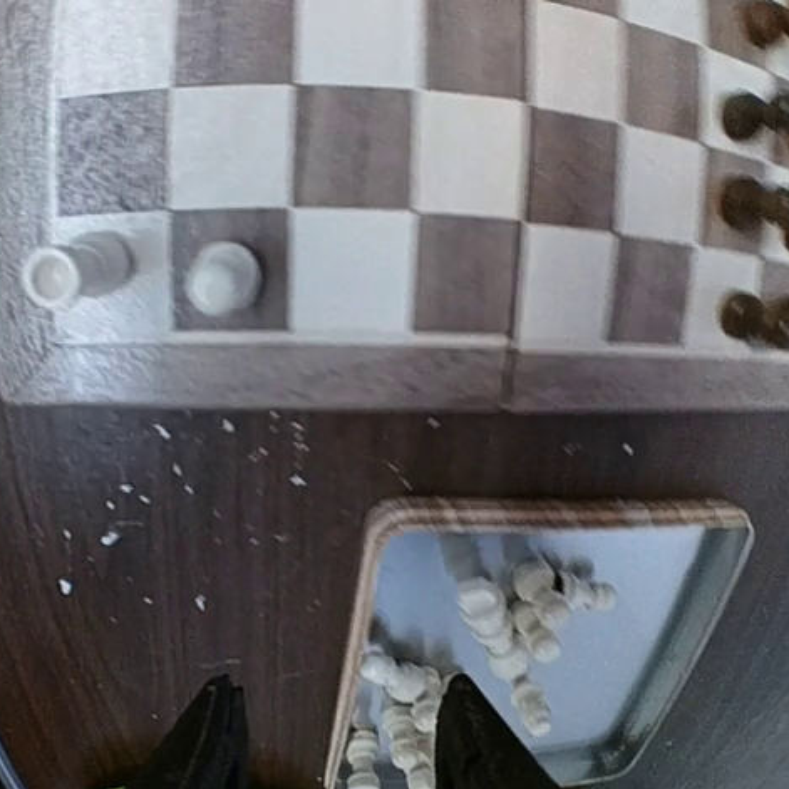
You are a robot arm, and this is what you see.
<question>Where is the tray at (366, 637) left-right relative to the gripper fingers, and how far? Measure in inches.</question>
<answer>Right by 0.4 in</answer>
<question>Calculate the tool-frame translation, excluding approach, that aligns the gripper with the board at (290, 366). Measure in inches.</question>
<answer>Left by 0.5 in, up by 1.4 in</answer>
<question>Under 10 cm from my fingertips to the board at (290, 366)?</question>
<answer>Yes</answer>
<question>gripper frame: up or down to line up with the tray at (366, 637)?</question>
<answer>Down</answer>
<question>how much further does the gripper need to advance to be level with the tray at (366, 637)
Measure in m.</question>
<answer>0.079 m</answer>
